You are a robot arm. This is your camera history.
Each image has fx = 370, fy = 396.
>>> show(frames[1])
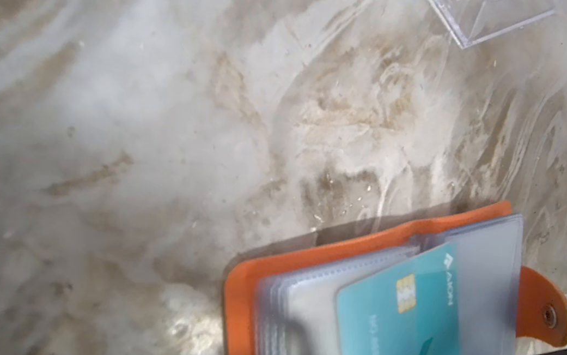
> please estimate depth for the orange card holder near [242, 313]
100 millimeters
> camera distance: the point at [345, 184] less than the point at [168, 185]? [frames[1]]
no
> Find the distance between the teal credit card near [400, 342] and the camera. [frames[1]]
119 millimeters
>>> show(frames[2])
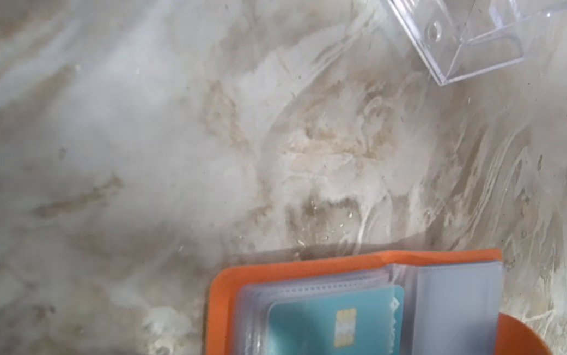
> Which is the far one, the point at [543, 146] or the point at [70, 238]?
the point at [543, 146]
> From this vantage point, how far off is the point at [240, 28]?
103 millimeters
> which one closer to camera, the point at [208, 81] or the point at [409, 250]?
the point at [208, 81]
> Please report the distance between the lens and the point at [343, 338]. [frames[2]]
112 millimeters
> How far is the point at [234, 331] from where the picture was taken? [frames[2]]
99 millimeters
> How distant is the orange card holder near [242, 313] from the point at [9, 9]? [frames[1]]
82 millimeters
